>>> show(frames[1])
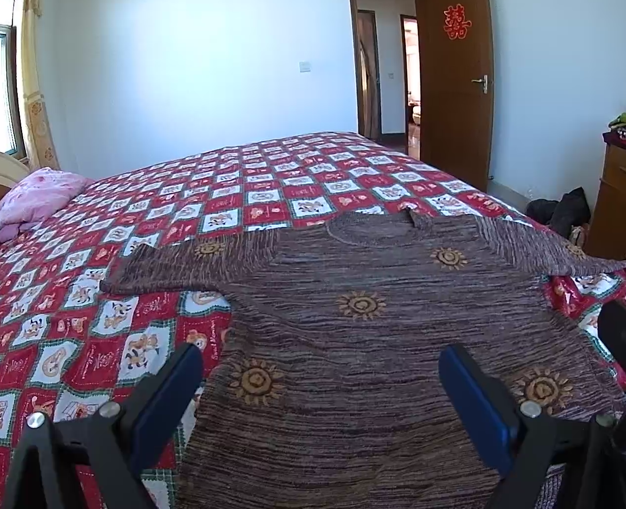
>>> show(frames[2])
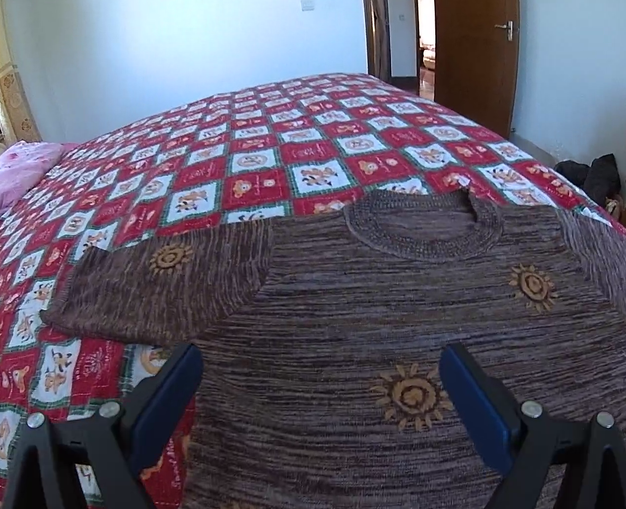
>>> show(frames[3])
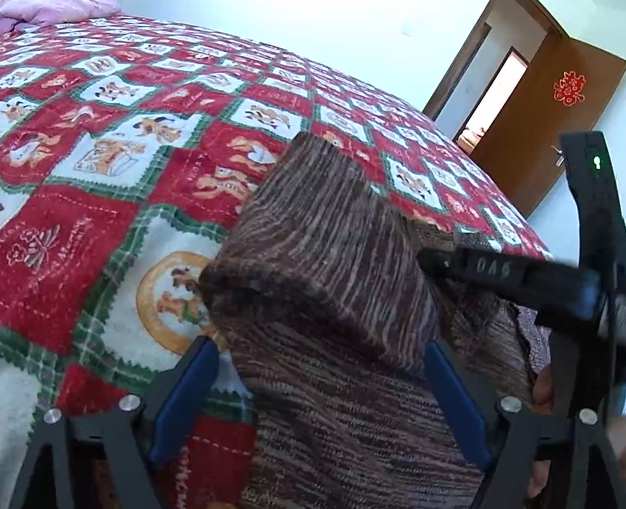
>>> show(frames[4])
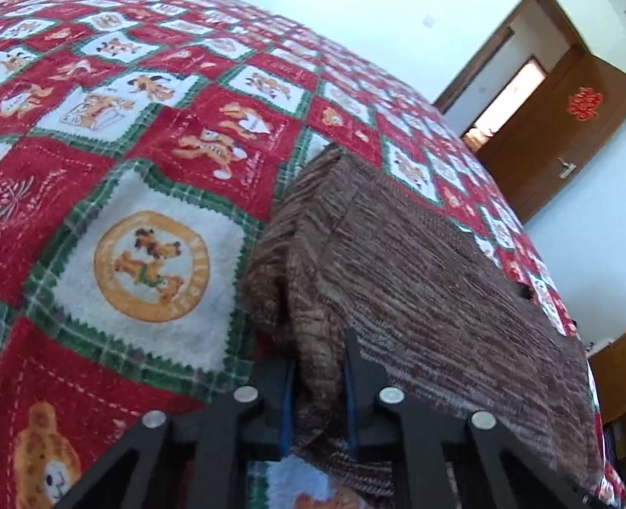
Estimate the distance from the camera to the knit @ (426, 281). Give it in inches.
7.2
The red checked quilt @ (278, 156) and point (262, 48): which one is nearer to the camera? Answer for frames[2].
red checked quilt @ (278, 156)
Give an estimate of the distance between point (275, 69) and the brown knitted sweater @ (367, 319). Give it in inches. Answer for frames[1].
94.0
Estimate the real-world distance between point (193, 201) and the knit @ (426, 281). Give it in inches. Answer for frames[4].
5.7
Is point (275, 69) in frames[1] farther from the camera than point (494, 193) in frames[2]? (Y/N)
Y
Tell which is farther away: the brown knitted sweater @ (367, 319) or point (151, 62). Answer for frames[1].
point (151, 62)
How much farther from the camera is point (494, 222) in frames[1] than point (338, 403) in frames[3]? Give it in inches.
14.7
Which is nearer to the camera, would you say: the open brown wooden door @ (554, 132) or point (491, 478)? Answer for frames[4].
point (491, 478)
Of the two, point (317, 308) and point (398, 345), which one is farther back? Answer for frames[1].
point (317, 308)
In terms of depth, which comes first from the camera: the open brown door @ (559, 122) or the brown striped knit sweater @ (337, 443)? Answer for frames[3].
brown striped knit sweater
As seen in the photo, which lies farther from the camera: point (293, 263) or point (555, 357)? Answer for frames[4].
point (555, 357)
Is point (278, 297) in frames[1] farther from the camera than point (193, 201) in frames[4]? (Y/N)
Y
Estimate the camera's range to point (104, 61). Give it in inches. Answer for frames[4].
7.8
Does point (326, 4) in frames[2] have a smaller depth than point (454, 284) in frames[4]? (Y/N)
N
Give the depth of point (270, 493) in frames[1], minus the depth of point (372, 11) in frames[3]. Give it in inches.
-54.6
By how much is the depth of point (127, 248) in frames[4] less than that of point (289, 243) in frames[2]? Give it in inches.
8.4
